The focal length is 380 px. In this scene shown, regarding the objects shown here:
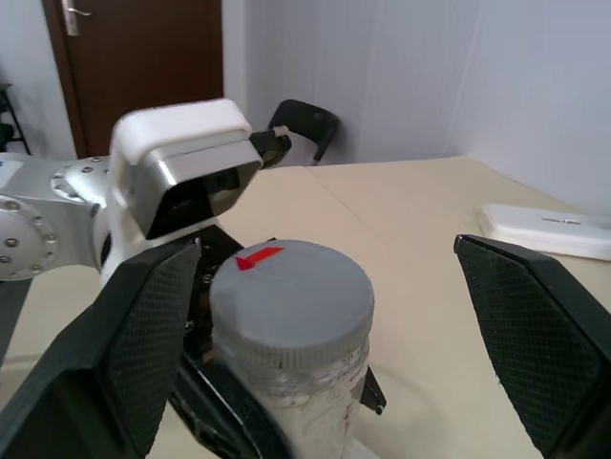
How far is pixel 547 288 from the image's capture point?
6.8cm

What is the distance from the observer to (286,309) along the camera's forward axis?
10.6 cm

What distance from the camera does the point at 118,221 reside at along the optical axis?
14.2cm

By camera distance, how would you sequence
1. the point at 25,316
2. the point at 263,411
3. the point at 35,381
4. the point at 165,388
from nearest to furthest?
1. the point at 35,381
2. the point at 165,388
3. the point at 263,411
4. the point at 25,316

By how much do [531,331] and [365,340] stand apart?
50 millimetres

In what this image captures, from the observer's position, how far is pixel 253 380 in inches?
4.08

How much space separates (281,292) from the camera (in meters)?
0.111

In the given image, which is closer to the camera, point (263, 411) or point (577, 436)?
point (577, 436)

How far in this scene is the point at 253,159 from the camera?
0.415ft

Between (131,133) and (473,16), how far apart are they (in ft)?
3.069

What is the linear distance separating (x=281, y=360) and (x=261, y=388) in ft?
0.043

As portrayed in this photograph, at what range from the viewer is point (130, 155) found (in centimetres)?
11.5

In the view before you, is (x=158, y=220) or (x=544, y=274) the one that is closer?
(x=544, y=274)

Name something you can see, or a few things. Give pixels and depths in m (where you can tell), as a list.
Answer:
- grey ribbed lid (291, 292): 0.112 m
- black chair (305, 129)

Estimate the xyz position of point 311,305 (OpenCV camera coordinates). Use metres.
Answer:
(0.004, 0.023, 0.107)

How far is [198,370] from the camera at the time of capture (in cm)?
11.4

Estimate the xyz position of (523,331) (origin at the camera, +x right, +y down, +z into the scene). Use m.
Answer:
(0.045, 0.021, 0.074)
